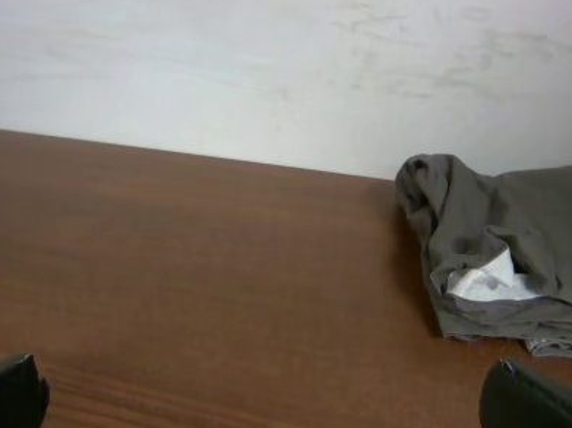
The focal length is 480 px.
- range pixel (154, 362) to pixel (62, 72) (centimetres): 46.1
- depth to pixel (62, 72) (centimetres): 61.3
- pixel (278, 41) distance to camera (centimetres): 56.1
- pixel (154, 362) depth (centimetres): 32.3
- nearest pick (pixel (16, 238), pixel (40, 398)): pixel (40, 398)
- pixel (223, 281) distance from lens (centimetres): 40.9
